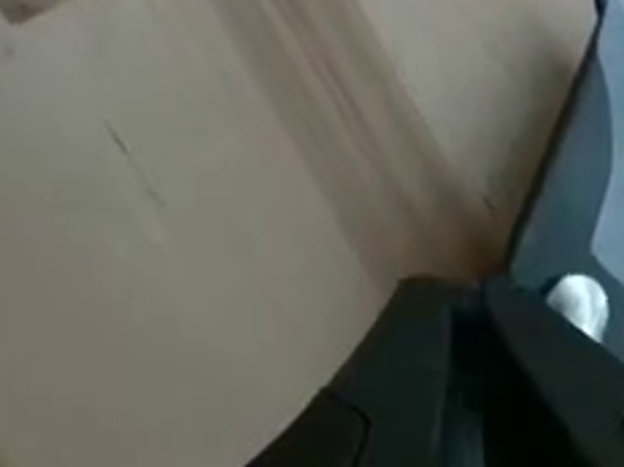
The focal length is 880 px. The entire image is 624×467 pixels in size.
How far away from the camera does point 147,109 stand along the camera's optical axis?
124 millimetres

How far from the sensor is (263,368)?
13.1 cm

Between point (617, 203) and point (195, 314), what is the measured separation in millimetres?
64

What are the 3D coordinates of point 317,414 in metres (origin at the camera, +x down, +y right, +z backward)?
(0.014, 0.001, -0.072)

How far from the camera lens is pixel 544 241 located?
0.127 meters

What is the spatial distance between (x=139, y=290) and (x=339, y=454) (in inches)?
2.63

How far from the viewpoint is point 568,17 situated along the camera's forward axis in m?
0.133

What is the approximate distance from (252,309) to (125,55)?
40 millimetres

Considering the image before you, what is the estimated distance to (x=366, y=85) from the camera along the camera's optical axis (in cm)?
12.9

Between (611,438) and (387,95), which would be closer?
(611,438)

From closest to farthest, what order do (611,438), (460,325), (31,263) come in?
(611,438)
(460,325)
(31,263)

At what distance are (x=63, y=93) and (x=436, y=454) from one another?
0.258ft

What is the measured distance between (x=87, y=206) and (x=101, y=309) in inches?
0.56

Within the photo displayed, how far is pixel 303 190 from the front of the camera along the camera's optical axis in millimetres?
129

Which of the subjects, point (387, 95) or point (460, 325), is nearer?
point (460, 325)

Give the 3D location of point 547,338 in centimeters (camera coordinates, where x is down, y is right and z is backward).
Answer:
(1.0, 2.3, -8.6)

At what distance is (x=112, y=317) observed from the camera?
0.413 feet

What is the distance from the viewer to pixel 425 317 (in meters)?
0.093

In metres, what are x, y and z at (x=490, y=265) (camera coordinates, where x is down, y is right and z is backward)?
(0.005, 0.028, -0.135)

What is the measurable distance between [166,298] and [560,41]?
7.1 centimetres

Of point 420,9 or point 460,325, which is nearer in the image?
point 460,325

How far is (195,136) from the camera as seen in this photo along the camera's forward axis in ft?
0.411

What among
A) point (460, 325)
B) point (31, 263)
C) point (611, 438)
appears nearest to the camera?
point (611, 438)
